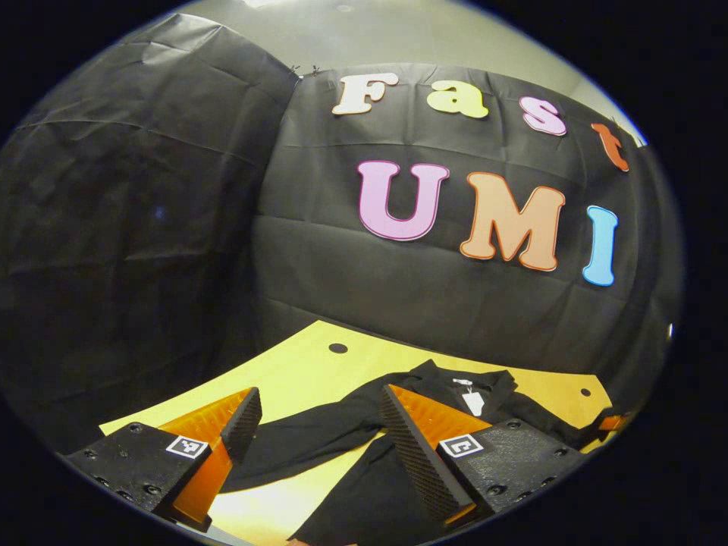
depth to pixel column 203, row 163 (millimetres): 535
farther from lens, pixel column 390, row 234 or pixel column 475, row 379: pixel column 390, row 234
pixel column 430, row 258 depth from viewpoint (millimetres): 695
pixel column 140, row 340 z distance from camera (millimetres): 397
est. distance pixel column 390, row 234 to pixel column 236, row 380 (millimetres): 607
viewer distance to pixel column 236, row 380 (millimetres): 365
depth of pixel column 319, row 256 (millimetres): 814
